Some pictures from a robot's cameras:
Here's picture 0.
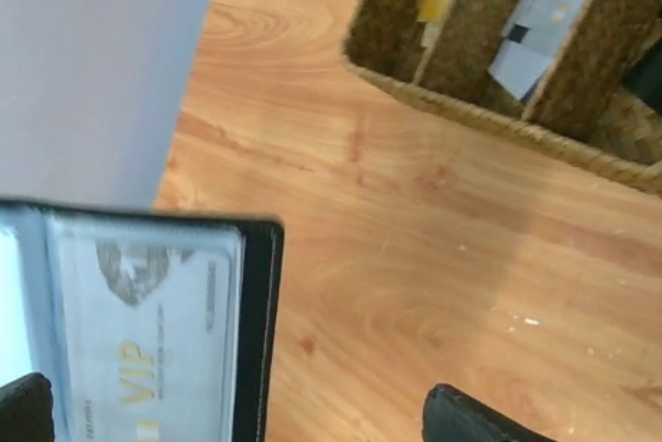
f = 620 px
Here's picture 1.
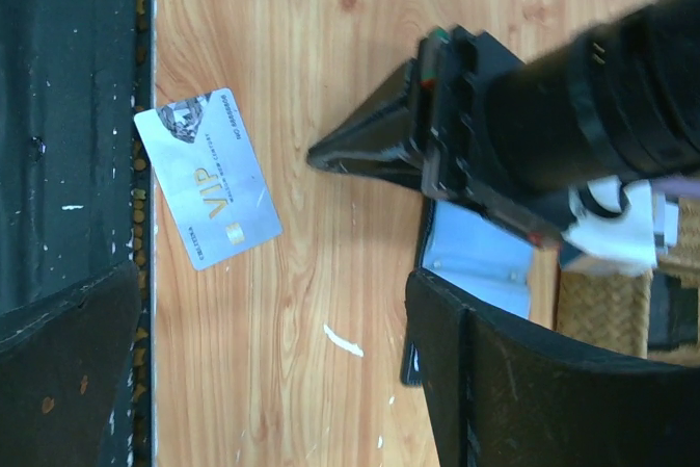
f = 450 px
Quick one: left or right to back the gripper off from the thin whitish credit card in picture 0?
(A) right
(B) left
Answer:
A
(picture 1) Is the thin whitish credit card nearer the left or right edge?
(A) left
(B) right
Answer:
A
